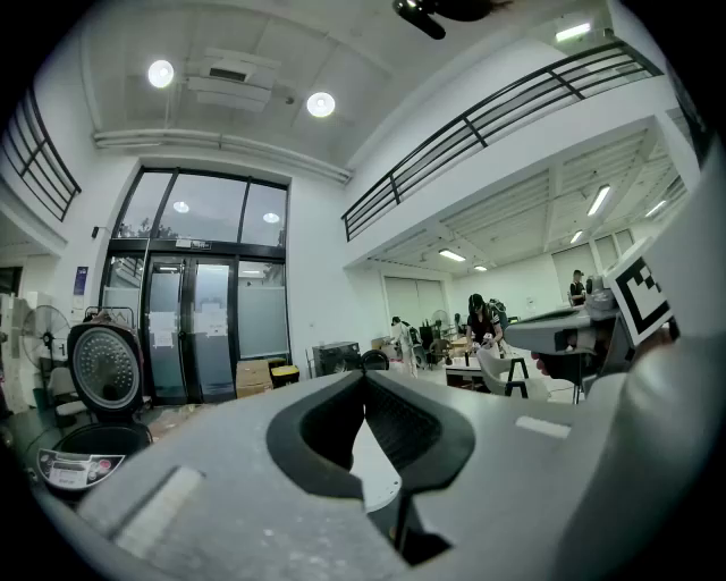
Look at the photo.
[request] What distance is there between the surface at 402,159 and the surface at 407,367? Use metres. Return JSON.
[reply] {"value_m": 3.87}
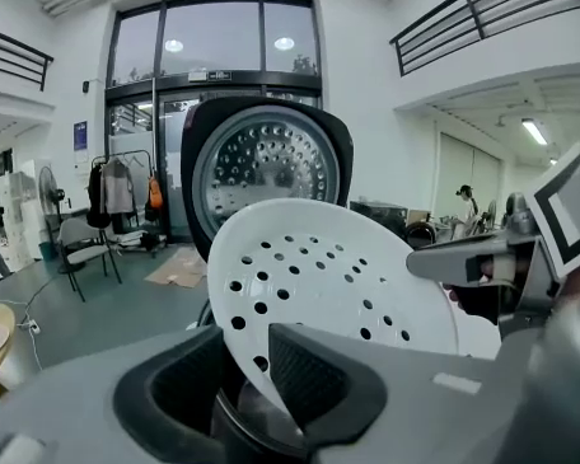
[request] What distance is there between the surface at 333,95 and the surface at 405,134? Use metres. Return JSON.
[reply] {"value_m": 1.38}
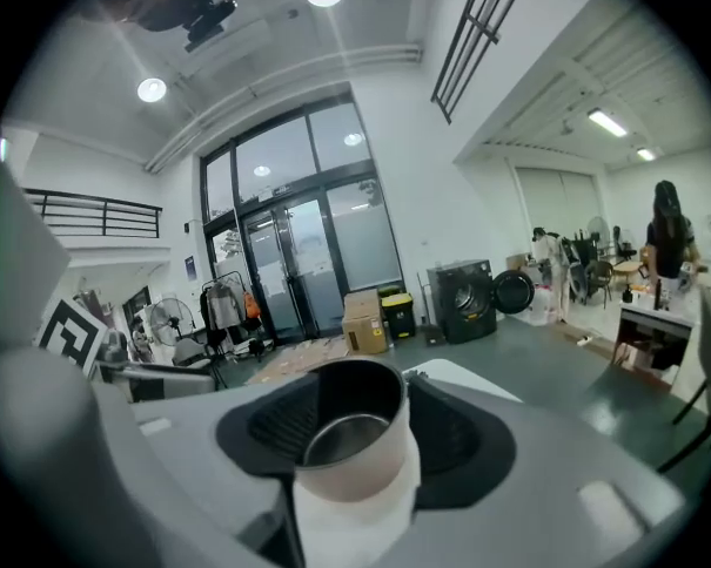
[request] What distance is there between the surface at 294,208 and the surface at 256,323? Use metres. Return JSON.
[reply] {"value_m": 2.01}
